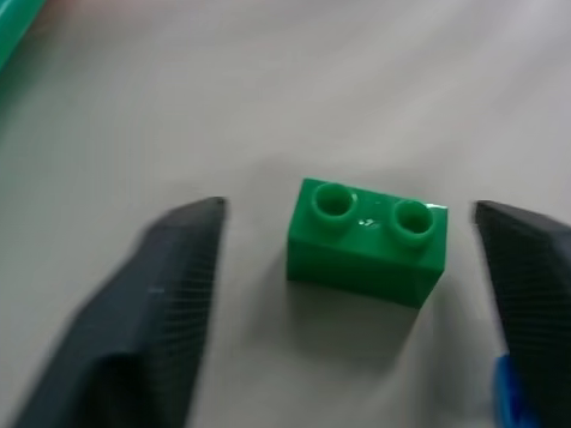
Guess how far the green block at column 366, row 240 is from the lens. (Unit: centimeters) 9.5
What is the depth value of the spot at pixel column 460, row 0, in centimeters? 17.2
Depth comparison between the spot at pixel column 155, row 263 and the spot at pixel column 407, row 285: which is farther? spot at pixel column 407, row 285
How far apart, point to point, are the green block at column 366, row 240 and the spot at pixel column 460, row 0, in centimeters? 12.7
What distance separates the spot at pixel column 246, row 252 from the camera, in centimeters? 11.5
